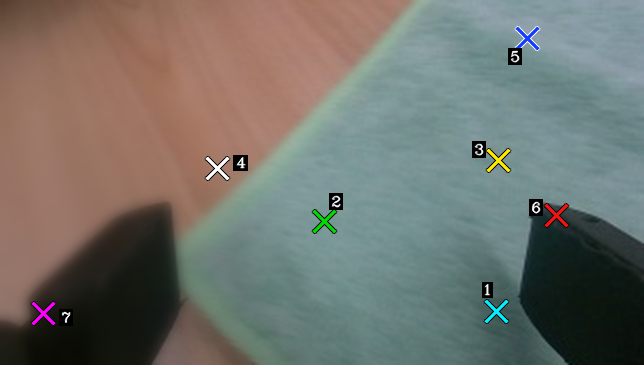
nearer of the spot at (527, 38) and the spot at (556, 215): the spot at (556, 215)
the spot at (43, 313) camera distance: 5.7 centimetres
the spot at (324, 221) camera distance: 13.0 centimetres
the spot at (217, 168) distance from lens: 14.3 centimetres
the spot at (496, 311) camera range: 11.3 centimetres
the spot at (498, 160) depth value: 13.3 centimetres
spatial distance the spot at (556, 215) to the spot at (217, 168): 9.7 centimetres
